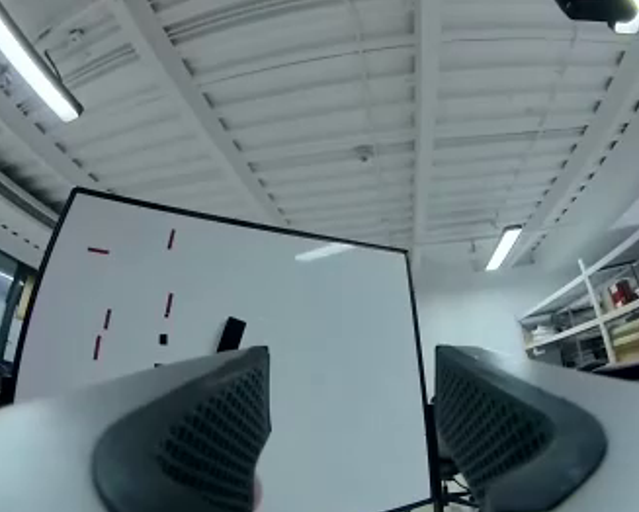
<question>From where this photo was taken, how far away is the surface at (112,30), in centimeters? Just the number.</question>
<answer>132.8</answer>
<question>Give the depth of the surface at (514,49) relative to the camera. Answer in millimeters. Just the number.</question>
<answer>1330</answer>
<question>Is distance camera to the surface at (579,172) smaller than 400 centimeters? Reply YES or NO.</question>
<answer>YES.</answer>
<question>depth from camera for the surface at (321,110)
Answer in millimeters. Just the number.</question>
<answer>1944</answer>
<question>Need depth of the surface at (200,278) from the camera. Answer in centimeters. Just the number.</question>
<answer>85.0</answer>
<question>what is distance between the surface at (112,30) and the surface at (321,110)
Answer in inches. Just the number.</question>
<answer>59.0</answer>
